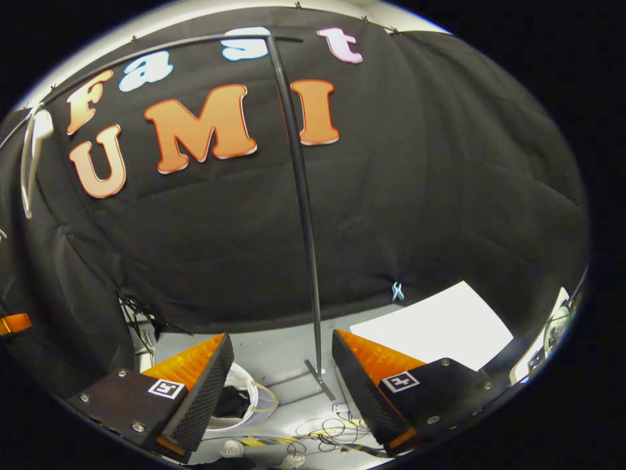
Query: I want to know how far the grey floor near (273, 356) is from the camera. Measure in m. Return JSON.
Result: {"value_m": 1.014}
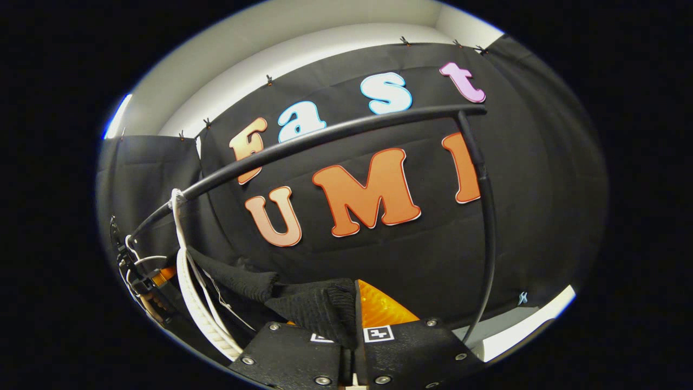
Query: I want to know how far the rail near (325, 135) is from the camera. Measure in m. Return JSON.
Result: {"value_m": 0.171}
